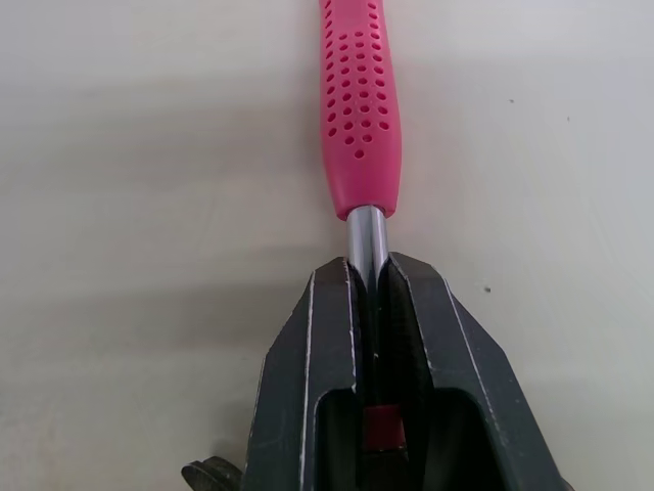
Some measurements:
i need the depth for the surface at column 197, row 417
90 mm
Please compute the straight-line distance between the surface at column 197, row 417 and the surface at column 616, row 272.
111 mm
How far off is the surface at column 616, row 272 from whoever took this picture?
103 mm
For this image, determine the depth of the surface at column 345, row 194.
97 mm
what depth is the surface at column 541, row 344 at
95 mm
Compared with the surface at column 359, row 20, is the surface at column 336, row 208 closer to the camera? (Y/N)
Y
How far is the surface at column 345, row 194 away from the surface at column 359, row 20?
61 mm
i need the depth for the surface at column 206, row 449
88 mm
